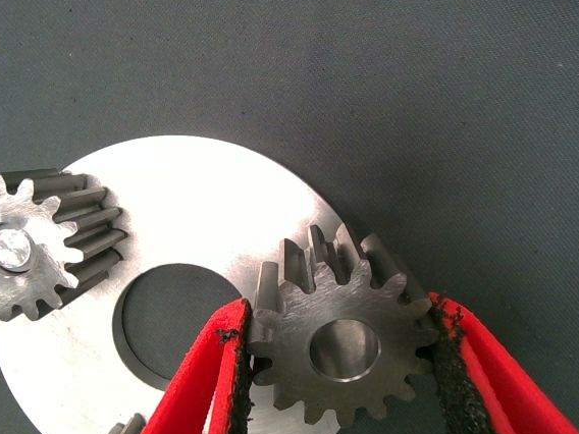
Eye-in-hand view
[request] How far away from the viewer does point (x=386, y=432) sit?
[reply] approximately 15.7 cm
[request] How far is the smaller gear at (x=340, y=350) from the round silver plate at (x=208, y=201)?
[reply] approximately 6.9 cm
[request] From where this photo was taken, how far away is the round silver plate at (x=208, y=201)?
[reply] approximately 13.3 cm
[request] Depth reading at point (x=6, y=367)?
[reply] approximately 14.7 cm
